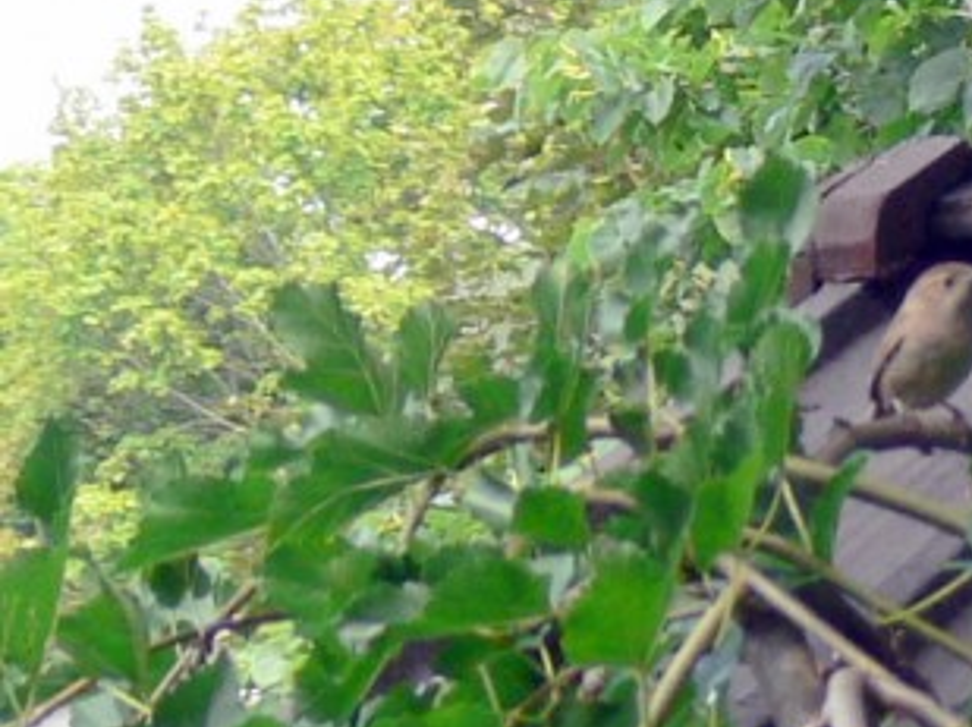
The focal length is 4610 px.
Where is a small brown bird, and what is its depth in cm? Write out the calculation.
Position in the image: (929, 341)
Opposite edges: (879, 417), (970, 265)
Apparent size = √((970 - 879)² + (417 - 265)²) = 177 px
True size ≈ 13.0 cm
Distance from the camera = focal length · true size / apparent size = 4610 · 13.0 / 177 = 338.6 cm
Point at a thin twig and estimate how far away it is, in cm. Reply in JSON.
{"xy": [954, 527], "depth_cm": 266.9}
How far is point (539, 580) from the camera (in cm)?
255.2
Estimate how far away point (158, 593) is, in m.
2.841
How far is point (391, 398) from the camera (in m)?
2.820
